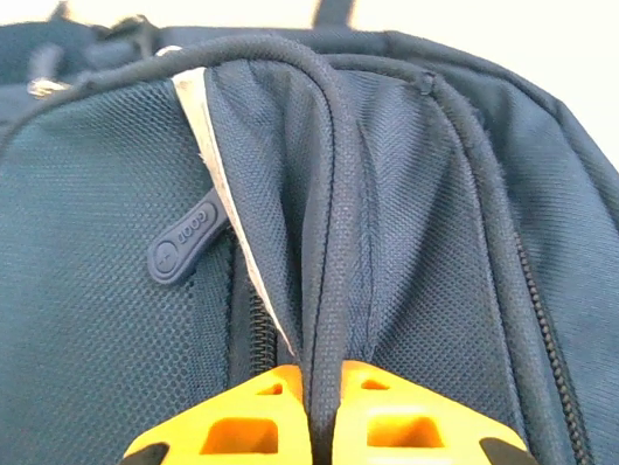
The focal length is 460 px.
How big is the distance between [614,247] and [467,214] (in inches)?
1.80

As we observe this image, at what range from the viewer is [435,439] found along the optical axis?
66 mm

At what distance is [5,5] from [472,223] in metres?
0.388

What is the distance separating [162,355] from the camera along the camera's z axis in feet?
0.337

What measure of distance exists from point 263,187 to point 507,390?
0.203ft

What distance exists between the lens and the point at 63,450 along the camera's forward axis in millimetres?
105

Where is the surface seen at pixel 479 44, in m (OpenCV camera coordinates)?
(0.097, -0.107, 0.254)

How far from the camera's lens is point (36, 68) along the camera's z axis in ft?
0.696

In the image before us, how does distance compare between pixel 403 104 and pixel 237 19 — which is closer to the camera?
pixel 403 104

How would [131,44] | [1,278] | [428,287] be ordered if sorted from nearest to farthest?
1. [428,287]
2. [1,278]
3. [131,44]

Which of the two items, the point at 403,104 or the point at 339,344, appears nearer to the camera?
the point at 339,344

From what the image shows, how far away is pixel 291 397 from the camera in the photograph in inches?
2.97

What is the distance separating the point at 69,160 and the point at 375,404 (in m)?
0.101

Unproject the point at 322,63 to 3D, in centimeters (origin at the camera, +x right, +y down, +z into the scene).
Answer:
(0.3, -3.6, 9.6)

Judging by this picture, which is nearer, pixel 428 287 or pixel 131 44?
pixel 428 287

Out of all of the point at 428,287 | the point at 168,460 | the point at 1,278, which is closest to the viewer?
the point at 168,460

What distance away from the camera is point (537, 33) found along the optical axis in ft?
0.823

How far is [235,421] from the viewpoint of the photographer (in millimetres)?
72

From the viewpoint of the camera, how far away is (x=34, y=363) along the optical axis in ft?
0.371

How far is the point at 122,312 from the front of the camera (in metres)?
0.108

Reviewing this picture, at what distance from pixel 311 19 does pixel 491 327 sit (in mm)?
247

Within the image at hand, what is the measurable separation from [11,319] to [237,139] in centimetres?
7.9

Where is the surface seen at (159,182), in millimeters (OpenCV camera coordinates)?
(-37, -12, 111)
